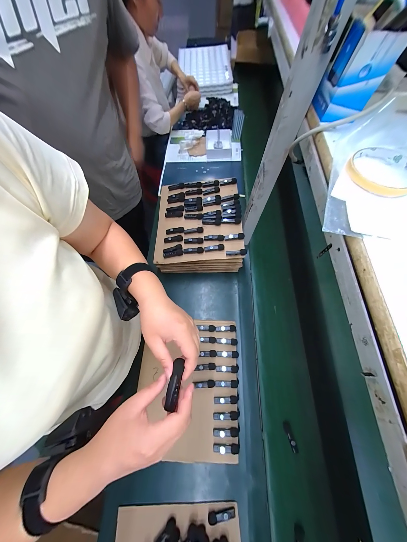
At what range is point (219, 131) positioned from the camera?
3.016 ft

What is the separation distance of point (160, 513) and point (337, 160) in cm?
81.5

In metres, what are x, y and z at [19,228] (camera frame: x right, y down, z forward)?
(-0.174, -0.040, 0.166)

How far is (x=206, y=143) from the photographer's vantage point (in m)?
0.936

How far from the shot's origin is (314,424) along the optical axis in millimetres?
573

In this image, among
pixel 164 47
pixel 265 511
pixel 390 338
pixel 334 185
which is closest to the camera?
pixel 390 338

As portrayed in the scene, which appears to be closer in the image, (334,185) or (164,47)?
(334,185)

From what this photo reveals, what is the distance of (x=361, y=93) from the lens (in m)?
0.244

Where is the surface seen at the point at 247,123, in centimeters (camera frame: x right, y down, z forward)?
(27.3, -90.6, 107.7)

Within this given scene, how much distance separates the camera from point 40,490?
19.4 centimetres

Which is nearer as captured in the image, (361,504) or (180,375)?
(180,375)

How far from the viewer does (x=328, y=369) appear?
62.9 cm

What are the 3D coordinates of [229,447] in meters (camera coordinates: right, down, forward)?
(0.065, 0.449, 0.445)

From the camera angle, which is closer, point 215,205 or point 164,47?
point 215,205

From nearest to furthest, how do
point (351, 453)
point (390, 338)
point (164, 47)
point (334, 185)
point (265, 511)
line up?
point (390, 338), point (334, 185), point (265, 511), point (351, 453), point (164, 47)

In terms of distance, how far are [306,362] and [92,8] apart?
3.758 ft

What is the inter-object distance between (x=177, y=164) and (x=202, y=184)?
1.183 feet

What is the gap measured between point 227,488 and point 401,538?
14.65 inches

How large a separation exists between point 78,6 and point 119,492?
3.619ft

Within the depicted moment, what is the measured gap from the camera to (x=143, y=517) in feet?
1.400

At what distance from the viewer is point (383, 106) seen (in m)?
0.245

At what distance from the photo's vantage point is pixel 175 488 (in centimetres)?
44.8

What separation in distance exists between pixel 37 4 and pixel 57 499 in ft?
2.471
